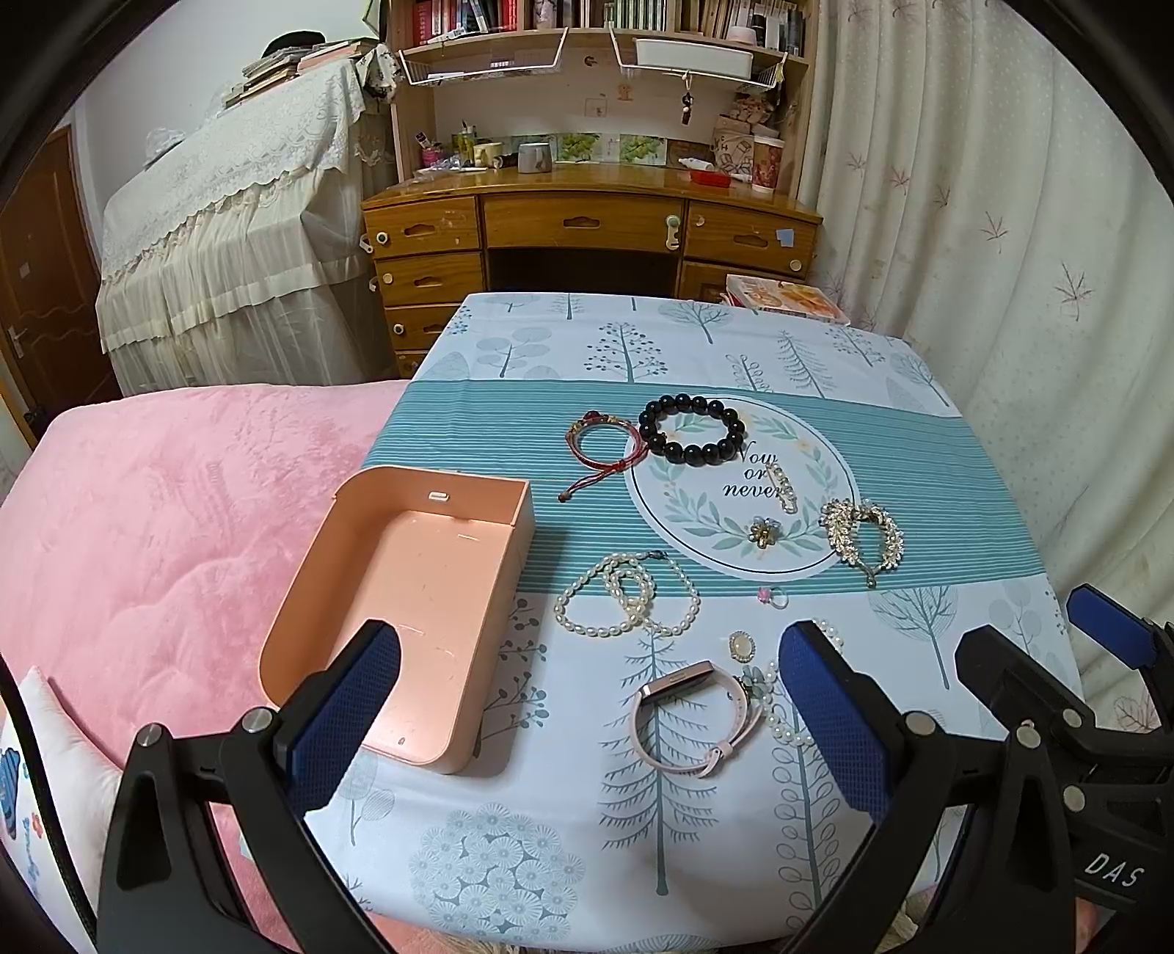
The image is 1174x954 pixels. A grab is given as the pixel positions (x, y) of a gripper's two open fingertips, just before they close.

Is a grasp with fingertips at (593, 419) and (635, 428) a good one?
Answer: No

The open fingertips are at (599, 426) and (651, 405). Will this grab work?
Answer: No

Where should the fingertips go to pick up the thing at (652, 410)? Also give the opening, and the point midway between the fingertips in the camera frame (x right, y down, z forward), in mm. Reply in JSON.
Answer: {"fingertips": [[628, 417], [669, 426]], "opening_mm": 37, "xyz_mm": [56, -67, 387]}

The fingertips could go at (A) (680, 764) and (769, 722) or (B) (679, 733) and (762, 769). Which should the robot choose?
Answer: B

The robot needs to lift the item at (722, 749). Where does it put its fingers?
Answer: [[696, 706], [756, 779]]

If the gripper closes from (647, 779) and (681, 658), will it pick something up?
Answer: Yes

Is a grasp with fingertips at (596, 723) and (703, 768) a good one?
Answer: No

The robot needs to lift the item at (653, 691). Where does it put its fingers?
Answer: [[656, 671], [674, 711]]

